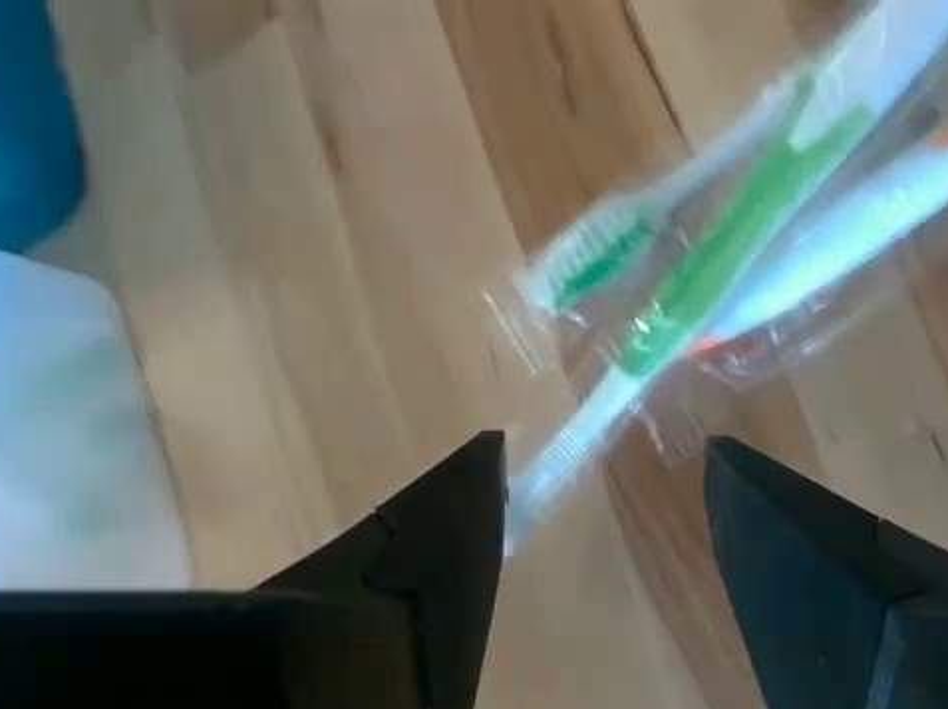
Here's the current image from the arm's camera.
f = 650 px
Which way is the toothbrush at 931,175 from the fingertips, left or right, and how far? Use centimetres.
6.1 cm to the right or so.
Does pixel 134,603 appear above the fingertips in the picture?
No.
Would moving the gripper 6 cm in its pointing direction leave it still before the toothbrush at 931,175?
no
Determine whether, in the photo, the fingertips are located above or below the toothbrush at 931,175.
The fingertips appear below the toothbrush at 931,175 in the photo.
